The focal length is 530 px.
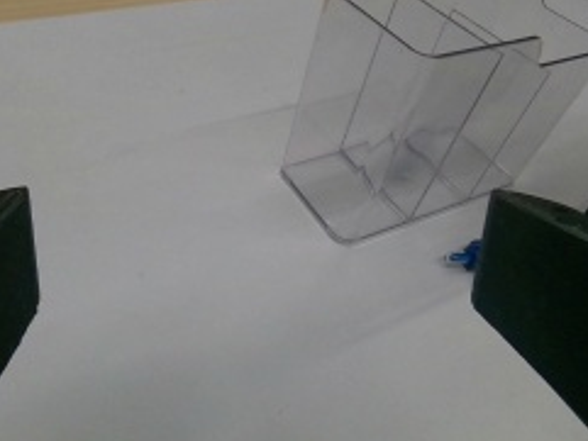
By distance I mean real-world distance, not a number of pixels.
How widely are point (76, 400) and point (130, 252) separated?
0.228 feet

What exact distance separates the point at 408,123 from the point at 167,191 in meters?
0.119

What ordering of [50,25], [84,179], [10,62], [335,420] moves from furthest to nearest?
1. [50,25]
2. [10,62]
3. [84,179]
4. [335,420]

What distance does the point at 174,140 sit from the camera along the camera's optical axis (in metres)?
0.283

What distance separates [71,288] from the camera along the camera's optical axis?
0.207 meters

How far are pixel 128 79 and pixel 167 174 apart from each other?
0.088 m

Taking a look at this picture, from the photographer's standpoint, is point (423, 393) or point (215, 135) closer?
point (423, 393)

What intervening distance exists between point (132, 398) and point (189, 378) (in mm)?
22

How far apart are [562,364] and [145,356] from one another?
0.148 metres

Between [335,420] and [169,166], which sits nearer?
[335,420]

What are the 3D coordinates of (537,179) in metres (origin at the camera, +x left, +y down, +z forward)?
(-0.139, -0.024, 0.326)

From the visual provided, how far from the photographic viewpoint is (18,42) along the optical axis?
12.44 inches

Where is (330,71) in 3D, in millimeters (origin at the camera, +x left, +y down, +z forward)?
(-14, -63, 225)

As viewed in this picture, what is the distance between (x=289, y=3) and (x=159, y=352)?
0.322 metres

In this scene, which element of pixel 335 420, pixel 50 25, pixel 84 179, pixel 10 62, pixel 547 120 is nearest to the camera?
pixel 335 420

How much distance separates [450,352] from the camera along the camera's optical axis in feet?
0.753

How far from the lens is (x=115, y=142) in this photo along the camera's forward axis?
273 mm

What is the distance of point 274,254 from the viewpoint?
0.803 feet

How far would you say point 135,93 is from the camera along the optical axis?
0.304m

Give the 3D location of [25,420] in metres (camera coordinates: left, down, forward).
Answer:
(0.091, 0.068, 0.169)

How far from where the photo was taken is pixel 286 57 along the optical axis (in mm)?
366

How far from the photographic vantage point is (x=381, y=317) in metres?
0.234

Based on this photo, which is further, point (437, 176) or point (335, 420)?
point (437, 176)
